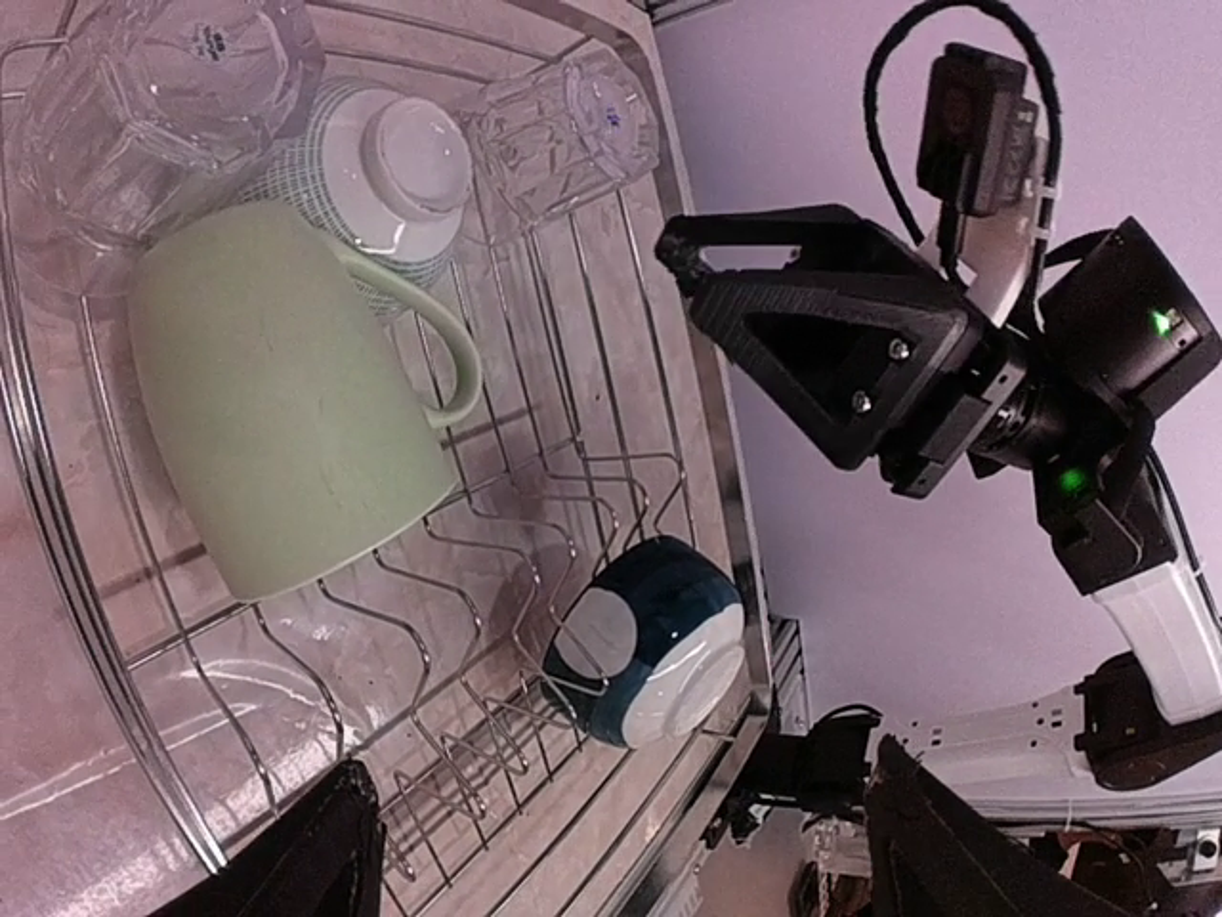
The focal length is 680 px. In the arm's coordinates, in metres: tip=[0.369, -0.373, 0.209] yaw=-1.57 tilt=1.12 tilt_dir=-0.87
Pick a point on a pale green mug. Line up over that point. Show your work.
Pale green mug: pixel (302, 457)
Where the gripper would land: (160, 657)
Offset right in the image ≈ 0.018 m
Offset up in the image ≈ 0.068 m
Image right, in the arm's axes = (cos(yaw), sin(yaw)) = (cos(-1.57), sin(-1.57)) = (0.001, -1.000)
Image up, in the arm's axes = (-sin(yaw), cos(yaw)) = (1.000, 0.001)
Move = offset right * image right + offset up * image up = 0.018 * (0.001, -1.000) + 0.068 * (1.000, 0.001) = (0.068, -0.018) m
Goal = tip + move = (0.369, -0.373) + (0.068, -0.018) = (0.437, -0.391) m
Length of the move = sqrt(0.068^2 + (-0.018)^2) = 0.070 m
Lined up before moving (within 0.02 m)? 0.070 >= 0.02, so no
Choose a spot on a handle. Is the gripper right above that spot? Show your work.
Handle: pixel (468, 373)
Where the gripper would land: (160, 657)
Offset right in the image ≈ 0.090 m
Offset up in the image ≈ 0.109 m
Image right, in the arm's axes = (cos(yaw), sin(yaw)) = (cos(-1.57), sin(-1.57)) = (0.001, -1.000)
Image up, in the arm's axes = (-sin(yaw), cos(yaw)) = (1.000, 0.001)
Move = offset right * image right + offset up * image up = 0.090 * (0.001, -1.000) + 0.109 * (1.000, 0.001) = (0.109, -0.090) m
Goal = tip + move = (0.369, -0.373) + (0.109, -0.090) = (0.478, -0.463) m
Length of the move = sqrt(0.109^2 + (-0.090)^2) = 0.141 m
Lined up (within 0.02 m)? 0.141 >= 0.02, so no
